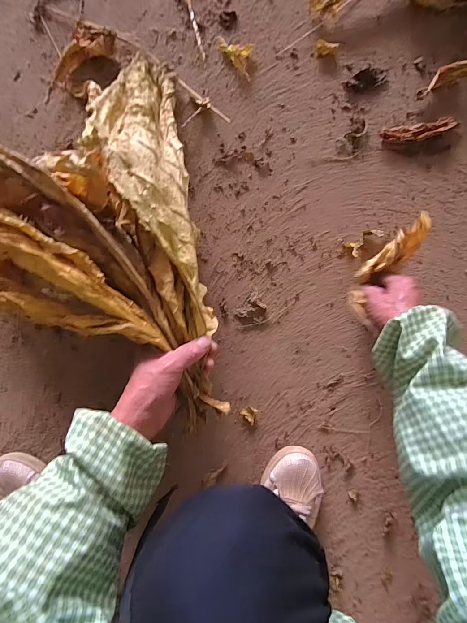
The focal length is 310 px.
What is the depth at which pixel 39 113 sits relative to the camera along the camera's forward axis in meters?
0.47

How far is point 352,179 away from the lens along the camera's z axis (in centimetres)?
47.7

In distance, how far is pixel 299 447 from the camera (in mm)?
485

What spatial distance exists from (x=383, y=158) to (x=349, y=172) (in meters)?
0.06

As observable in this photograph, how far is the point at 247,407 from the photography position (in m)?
0.49

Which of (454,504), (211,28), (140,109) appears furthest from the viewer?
(211,28)

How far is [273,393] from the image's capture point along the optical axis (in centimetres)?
49.4

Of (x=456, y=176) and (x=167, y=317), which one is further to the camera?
(x=456, y=176)

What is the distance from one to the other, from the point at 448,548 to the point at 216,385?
0.33 m

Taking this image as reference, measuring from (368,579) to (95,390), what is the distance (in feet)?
1.78

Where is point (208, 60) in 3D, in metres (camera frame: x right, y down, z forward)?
(-0.038, -0.377, 0.470)

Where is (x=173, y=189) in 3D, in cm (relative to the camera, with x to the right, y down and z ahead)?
(-6.7, -13.5, 34.8)

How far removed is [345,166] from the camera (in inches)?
18.75

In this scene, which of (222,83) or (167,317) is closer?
(167,317)

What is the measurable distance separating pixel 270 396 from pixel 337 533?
249 mm

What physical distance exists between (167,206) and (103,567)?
33.6cm

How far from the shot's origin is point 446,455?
28.1 centimetres

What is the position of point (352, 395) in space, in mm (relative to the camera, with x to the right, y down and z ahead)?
(189, 133, 495)

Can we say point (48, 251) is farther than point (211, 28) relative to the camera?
No

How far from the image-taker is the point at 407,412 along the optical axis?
1.032ft

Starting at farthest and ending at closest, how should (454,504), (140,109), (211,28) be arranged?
1. (211,28)
2. (140,109)
3. (454,504)

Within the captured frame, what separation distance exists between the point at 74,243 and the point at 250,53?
15.88 inches

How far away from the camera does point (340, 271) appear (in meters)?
0.48
